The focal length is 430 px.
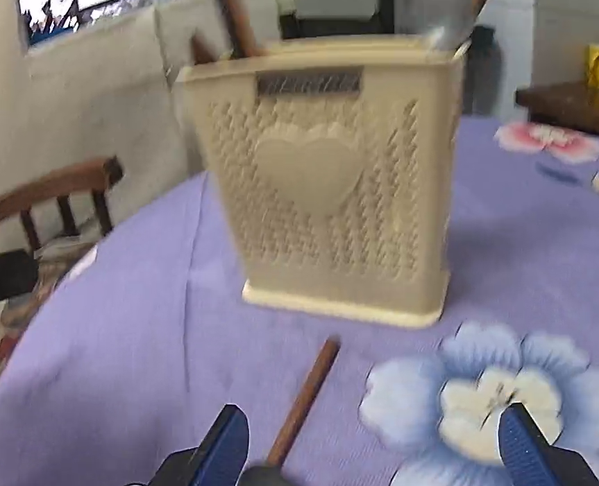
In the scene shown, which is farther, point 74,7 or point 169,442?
point 74,7

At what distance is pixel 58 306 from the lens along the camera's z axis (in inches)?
12.76

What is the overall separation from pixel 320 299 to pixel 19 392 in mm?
229

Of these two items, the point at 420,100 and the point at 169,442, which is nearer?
the point at 420,100

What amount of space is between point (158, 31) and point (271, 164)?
0.840 m

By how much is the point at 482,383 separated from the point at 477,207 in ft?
0.630

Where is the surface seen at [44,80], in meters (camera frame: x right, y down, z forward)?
(-0.574, -0.370, 0.772)

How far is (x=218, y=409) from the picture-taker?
214 mm

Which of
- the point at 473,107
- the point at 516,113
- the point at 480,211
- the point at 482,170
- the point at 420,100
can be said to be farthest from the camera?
the point at 473,107

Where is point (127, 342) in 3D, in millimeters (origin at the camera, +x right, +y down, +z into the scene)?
(-120, 64, 272)

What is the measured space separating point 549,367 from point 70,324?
33.5 cm

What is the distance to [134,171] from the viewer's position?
3.175 ft

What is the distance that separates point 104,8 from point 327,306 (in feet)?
12.885

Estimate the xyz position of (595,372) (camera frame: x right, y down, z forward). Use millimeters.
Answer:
(160, 68, 184)

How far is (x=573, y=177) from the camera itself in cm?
38.0

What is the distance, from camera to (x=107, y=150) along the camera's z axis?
2.996ft

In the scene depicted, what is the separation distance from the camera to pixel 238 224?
25.6 cm

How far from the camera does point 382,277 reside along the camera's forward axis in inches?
9.26

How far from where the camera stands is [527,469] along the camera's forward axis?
3.08 inches

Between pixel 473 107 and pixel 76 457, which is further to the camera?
pixel 473 107

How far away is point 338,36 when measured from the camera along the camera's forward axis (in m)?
0.858

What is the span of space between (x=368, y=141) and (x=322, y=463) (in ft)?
0.493

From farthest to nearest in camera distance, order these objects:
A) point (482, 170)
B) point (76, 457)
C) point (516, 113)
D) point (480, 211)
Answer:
1. point (516, 113)
2. point (482, 170)
3. point (480, 211)
4. point (76, 457)
